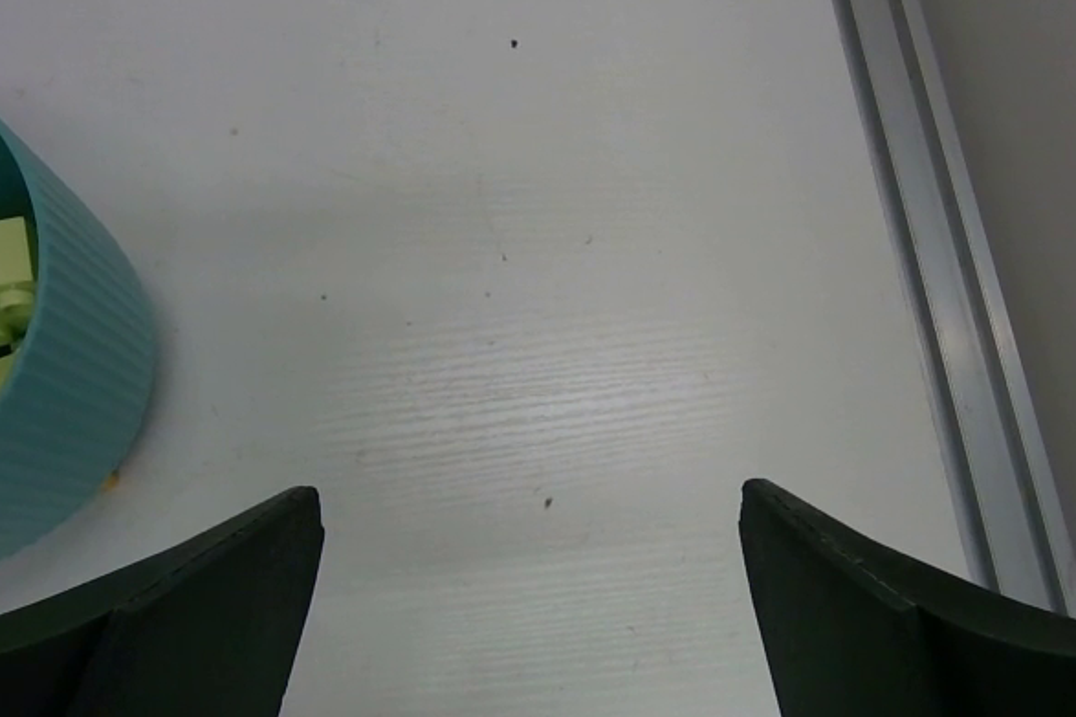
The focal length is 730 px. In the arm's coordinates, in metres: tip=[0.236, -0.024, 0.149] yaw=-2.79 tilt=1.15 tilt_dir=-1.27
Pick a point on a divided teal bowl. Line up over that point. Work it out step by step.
Divided teal bowl: at (61, 426)
Going straight down, the gripper lands at: (503, 550)
Error right in the picture: about -0.126 m
Error up in the picture: about 0.028 m
Picture right, in the arm's axes = (cos(yaw), sin(yaw)) = (cos(-2.79), sin(-2.79)) = (-0.939, -0.344)
Picture up, in the arm's axes = (-sin(yaw), cos(yaw)) = (0.344, -0.939)
Move = error right * picture right + error up * picture up = -0.126 * (-0.939, -0.344) + 0.028 * (0.344, -0.939) = (0.128, 0.017) m
New position = tip + move = (0.236, -0.024) + (0.128, 0.017) = (0.364, -0.007) m
Length of the move = sqrt(0.128^2 + 0.017^2) = 0.129 m
Lined up before moving (within 0.02 m)? 0.129 >= 0.02, so no
